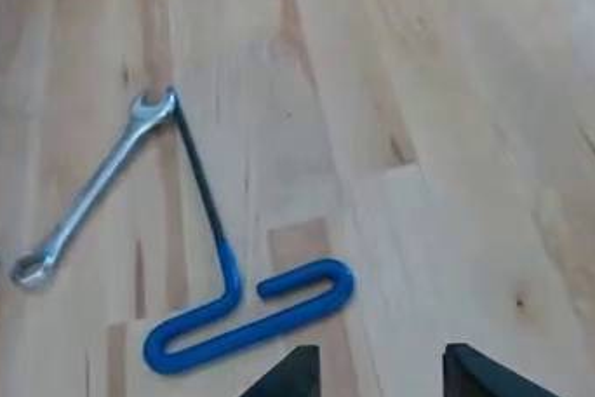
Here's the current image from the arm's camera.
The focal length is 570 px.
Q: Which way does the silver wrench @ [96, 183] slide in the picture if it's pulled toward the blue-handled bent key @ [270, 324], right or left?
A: right
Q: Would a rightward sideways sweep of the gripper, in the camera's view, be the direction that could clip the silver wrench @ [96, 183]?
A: no
